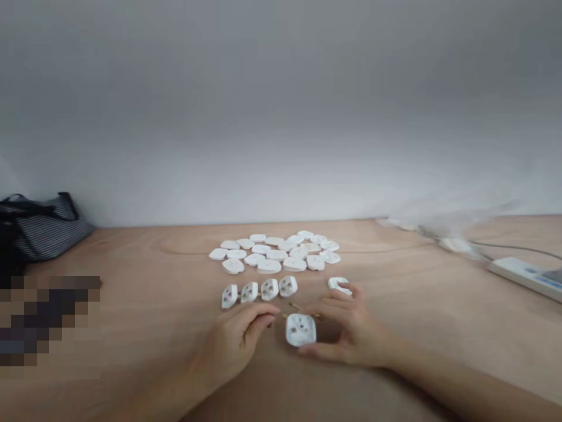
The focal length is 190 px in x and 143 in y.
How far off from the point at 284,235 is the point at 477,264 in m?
0.451

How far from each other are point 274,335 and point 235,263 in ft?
0.639

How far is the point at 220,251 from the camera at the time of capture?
1.549 feet

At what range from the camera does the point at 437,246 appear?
0.515 meters

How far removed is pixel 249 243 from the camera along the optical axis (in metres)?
0.514

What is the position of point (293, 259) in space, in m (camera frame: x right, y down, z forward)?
(0.028, 0.146, 0.433)

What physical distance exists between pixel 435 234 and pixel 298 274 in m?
0.465

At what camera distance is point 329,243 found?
0.520 m

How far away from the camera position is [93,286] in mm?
369

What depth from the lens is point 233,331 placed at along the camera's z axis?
0.208m

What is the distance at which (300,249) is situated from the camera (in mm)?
483

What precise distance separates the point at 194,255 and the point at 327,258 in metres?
0.323

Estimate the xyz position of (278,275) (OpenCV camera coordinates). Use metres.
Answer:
(-0.006, 0.176, 0.392)

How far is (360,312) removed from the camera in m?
0.234

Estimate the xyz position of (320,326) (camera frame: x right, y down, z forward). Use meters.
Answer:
(0.058, 0.227, 0.282)

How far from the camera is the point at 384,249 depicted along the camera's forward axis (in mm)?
495

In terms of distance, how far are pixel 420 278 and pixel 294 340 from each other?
30.6cm
